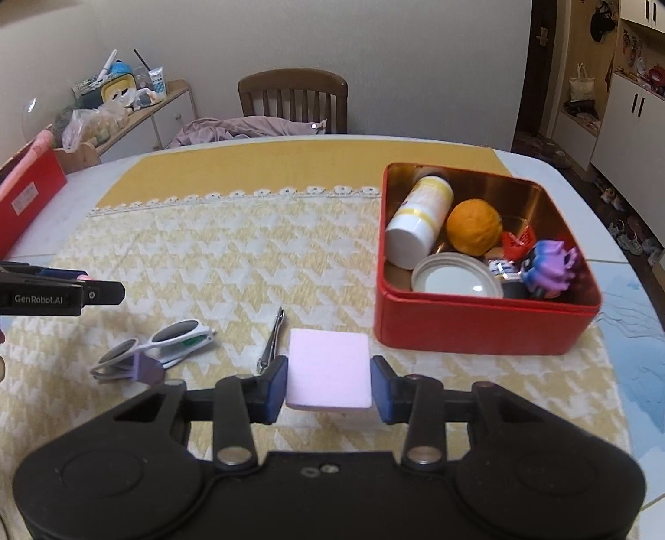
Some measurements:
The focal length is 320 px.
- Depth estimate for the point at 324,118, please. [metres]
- about 1.041 metres
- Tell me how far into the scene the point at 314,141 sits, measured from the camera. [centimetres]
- about 51.5 centimetres
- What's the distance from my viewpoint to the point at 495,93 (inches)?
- about 39.2 inches
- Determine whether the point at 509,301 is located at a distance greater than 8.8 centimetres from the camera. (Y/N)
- Y
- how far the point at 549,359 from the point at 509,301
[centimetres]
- about 9.1 centimetres
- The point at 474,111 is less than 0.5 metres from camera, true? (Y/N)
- N
